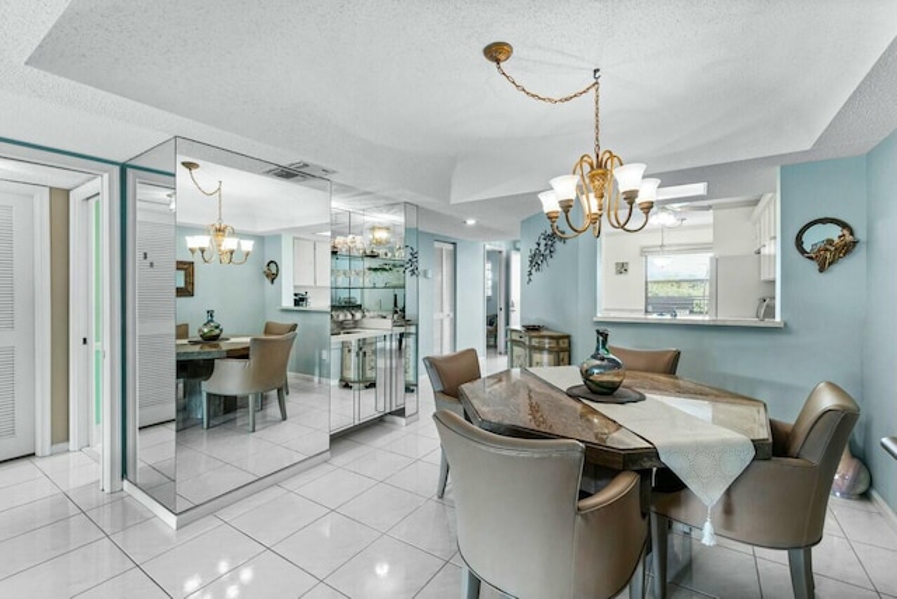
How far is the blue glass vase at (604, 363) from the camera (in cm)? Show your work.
Endpoints: (602, 328), (603, 396)
Physical span ≈ 35.0 cm
Span in pixels = √((603 − 602)² + (396 − 328)²) = 68 px
Focal length ≈ 410 px
Depth = focal length × physical span / span in pixels = 410 × 35.0 / 68 = 211.0 cm
